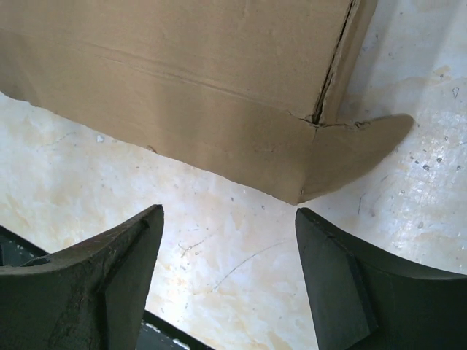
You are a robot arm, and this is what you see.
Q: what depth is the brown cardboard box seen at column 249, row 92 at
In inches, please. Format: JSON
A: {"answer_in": 4.7}
